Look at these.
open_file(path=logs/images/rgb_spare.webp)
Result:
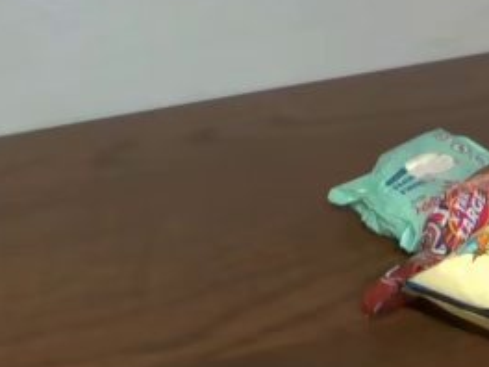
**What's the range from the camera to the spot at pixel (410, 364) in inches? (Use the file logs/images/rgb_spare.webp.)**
Its depth is about 12.3 in.

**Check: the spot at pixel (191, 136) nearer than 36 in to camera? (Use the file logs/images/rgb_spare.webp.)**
Yes

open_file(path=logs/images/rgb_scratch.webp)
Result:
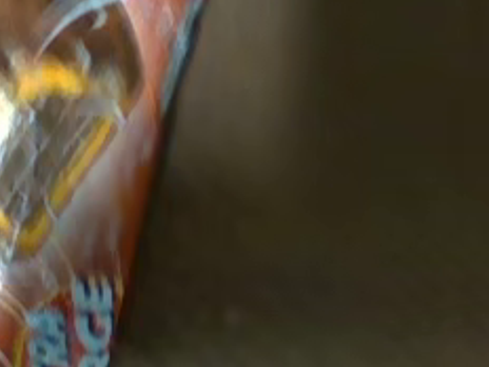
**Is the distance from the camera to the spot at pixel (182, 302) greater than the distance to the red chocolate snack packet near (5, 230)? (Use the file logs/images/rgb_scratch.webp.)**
Yes

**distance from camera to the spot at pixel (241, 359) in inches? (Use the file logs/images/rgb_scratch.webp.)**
It's roughly 4.8 in from the lens.

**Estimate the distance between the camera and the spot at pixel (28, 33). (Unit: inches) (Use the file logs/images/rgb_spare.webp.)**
The spot at pixel (28, 33) sits about 20.8 in away.

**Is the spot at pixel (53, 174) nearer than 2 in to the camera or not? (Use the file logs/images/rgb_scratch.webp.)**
No

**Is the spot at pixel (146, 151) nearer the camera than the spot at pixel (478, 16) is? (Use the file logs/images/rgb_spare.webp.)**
Yes

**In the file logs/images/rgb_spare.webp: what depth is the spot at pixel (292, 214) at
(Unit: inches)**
17.0 in from the camera.

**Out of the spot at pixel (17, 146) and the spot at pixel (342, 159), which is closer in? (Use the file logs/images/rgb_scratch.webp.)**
That's the spot at pixel (17, 146).

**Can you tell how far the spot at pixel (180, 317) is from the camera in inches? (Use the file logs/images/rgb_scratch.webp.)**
Looks like 4.6 in.

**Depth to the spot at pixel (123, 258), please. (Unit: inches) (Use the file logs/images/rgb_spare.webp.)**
I'd say 15.6 in.

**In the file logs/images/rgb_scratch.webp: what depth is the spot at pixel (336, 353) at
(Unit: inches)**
About 4.9 in from the camera.

